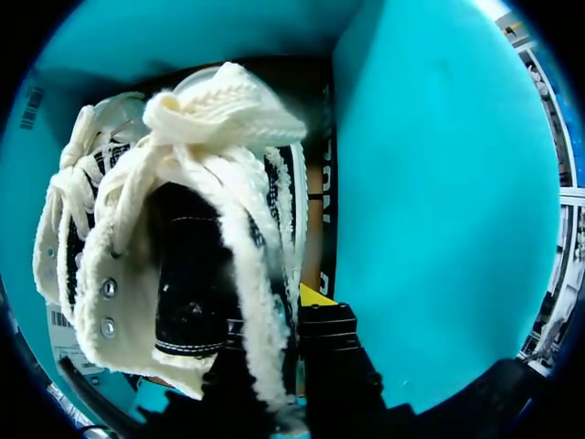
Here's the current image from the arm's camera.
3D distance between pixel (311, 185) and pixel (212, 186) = 9.7cm
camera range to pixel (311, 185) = 14.9cm
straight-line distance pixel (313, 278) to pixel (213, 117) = 13.6cm
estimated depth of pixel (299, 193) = 9.1cm
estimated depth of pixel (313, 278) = 15.3cm
